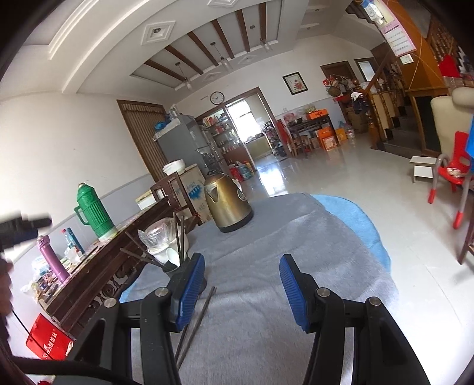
Side to side, the width of the gold kettle is about 0.140 m.
The real-world length of the gold kettle comes to approximately 0.221 m.
Along the camera's viewing axis, the gold kettle is 0.667 m out.
From where the picture was taken, the fuzzy grey cloth is about 0.260 m away.
distance from the gold kettle near (229, 207) to the fuzzy grey cloth near (249, 338) is roughly 0.471 m
